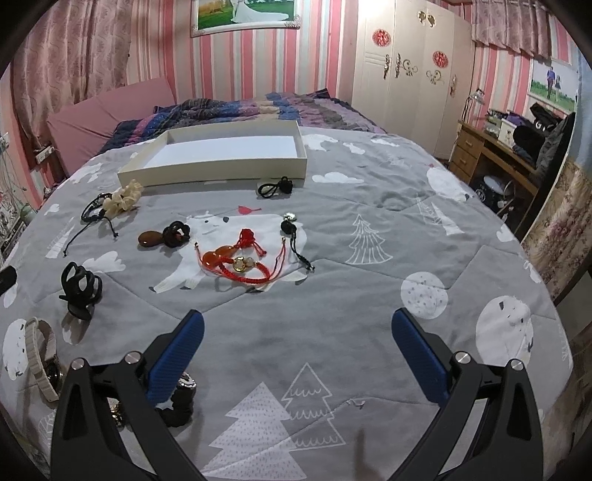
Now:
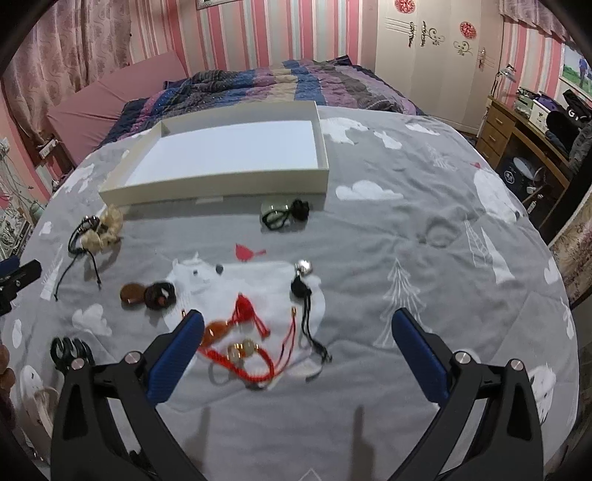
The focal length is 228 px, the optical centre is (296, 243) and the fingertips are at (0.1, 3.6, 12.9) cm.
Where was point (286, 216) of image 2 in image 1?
[275, 188]
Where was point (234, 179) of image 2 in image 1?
[236, 164]
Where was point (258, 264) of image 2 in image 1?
[255, 216]
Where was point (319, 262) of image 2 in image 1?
[301, 215]
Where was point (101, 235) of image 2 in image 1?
[124, 199]
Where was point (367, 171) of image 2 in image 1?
[336, 166]
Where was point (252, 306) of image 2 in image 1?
[252, 235]
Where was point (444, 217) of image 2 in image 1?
[397, 192]
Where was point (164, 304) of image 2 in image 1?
[180, 240]
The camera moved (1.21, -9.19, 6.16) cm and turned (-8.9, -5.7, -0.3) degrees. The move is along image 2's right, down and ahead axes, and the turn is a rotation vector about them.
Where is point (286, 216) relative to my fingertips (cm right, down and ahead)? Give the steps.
Match in image 1: (275, 188)
Lens distortion: small
Without the rotation = (275, 188) rotated by (8.9, 5.7, 0.3) degrees = (298, 149)
Shift in y = 149 − 216 = -67 px
Pixels from centre = 149 − 243 = -94 px
Depth = (focal length × move down − pixels from centre × move ahead) ÷ shift = (228 × (-9.19) − (-94) × 6.16) ÷ (-67) = (-2095.32 − (-579.04)) ÷ (-67) = -1516.28 ÷ (-67) = 22.6 cm
Right of the camera = (x − centre x) × depth ÷ focal length = (286 − 296) × 22.6 ÷ 228 = -1.0 cm
Down from the camera = (y − centre y) × depth ÷ focal length = (216 − 243) × 22.6 ÷ 228 = -2.7 cm
Offset = (right, down, depth) − fingertips = (-1.0, -2.7, 22.6) − (0.1, 3.6, 12.9) = (-1.1, -6.3, 9.7) cm
Is that point where the fingertips would close? no
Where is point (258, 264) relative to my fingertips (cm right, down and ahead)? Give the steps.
Match in image 1: (255, 216)
Lens distortion: small
Without the rotation = (255, 216) rotated by (8.9, 5.7, 0.3) degrees = (277, 180)
Shift in y = 180 − 264 = -84 px
Pixels from centre = 180 − 243 = -63 px
Depth = (focal length × move down − pixels from centre × move ahead) ÷ shift = (228 × (-9.19) − (-63) × 6.16) ÷ (-84) = (-2095.32 − (-388.08)) ÷ (-84) = -1707.24 ÷ (-84) = 20.3 cm
Right of the camera = (x − centre x) × depth ÷ focal length = (258 − 296) × 20.3 ÷ 228 = -3.4 cm
Down from the camera = (y − centre y) × depth ÷ focal length = (264 − 243) × 20.3 ÷ 228 = 1.9 cm
Offset = (right, down, depth) − fingertips = (-3.4, 1.9, 20.3) − (0.1, 3.6, 12.9) = (-3.5, -1.7, 7.4) cm
Is that point where the fingertips would close? no
